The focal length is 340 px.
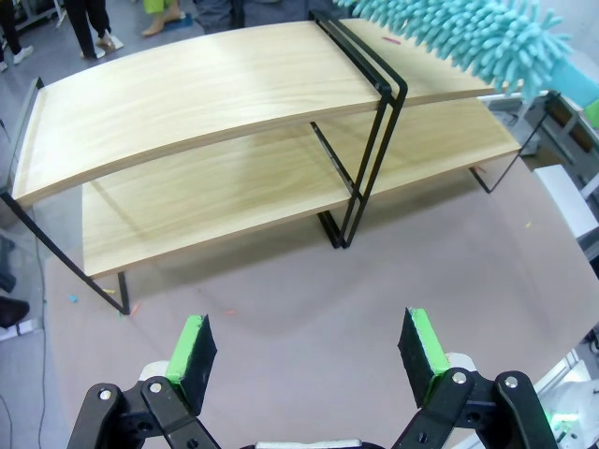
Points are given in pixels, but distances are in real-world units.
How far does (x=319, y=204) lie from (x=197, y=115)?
231 mm

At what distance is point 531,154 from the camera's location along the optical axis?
6.241 feet

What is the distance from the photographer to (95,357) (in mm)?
493

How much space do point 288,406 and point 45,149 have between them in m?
0.489

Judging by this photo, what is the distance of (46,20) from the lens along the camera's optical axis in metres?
2.578

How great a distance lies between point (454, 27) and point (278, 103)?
0.624 ft

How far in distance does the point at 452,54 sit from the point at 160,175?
43.7 cm

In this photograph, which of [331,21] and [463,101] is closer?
[331,21]

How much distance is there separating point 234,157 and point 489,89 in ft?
1.292

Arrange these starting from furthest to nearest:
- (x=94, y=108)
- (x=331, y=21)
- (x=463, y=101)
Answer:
1. (x=463, y=101)
2. (x=331, y=21)
3. (x=94, y=108)

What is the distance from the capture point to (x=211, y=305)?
1.840 feet

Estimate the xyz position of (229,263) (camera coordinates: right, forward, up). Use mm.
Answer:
(-125, 602, -61)

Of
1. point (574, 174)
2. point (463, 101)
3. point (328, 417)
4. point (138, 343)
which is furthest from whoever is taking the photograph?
point (574, 174)

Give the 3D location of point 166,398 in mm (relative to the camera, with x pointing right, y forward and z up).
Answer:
(-39, 85, -49)

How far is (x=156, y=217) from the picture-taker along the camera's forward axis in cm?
46.0

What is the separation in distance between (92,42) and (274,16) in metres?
2.039

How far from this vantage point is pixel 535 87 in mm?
223

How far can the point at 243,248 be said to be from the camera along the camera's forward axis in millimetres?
618

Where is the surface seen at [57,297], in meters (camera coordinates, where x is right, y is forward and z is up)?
(-0.473, 0.537, -0.134)

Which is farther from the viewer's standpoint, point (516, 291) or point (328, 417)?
point (516, 291)

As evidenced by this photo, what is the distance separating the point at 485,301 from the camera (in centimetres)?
58.9

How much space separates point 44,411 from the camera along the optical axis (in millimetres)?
994

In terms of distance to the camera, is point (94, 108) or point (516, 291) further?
point (516, 291)
